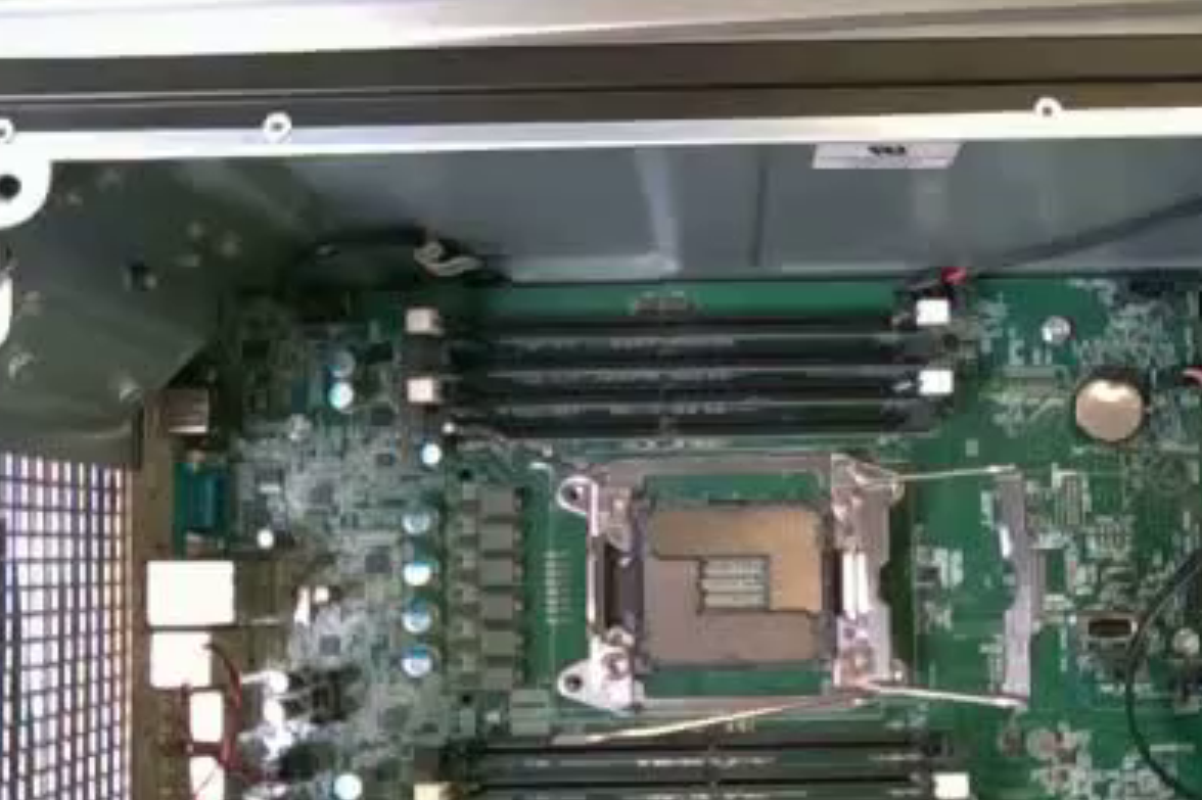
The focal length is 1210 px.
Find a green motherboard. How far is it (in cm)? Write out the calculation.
Pixel: (722, 629)
Edge pixels: (273, 719), (1134, 633)
Size in pixels = √((1134 − 273)² + (719 − 633)²) = 865 px
Actual size ≈ 25.1 cm
Depth = focal length × actual size ÷ size in pixels = 1210 × 25.1 ÷ 865 = 35.1 cm
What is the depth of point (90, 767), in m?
0.30
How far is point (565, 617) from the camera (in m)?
0.36
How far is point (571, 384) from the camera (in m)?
0.36
